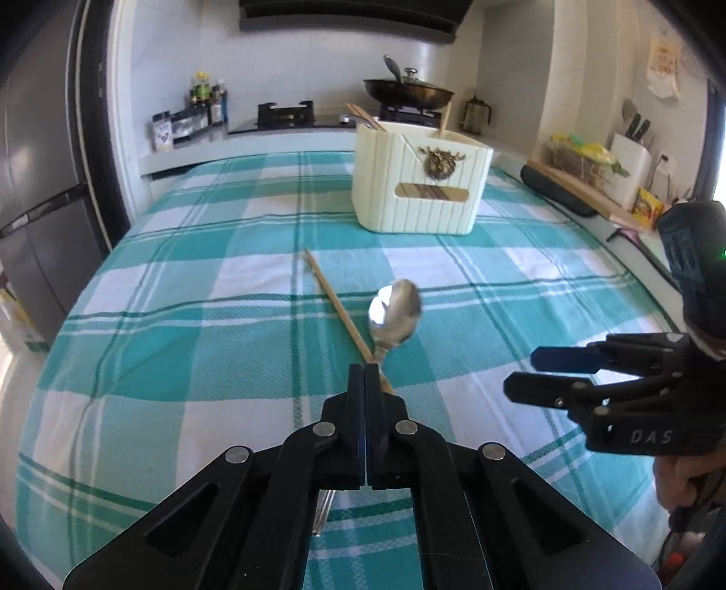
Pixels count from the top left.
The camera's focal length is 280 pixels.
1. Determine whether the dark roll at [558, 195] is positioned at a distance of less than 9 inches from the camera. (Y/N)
N
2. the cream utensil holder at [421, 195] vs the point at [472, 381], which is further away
cream utensil holder at [421, 195]
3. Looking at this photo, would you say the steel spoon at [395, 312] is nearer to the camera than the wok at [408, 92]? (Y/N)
Y
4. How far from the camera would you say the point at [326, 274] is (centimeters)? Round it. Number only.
27
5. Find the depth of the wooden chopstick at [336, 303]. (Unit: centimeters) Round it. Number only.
23
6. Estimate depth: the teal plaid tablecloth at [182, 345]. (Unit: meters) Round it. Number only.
0.19
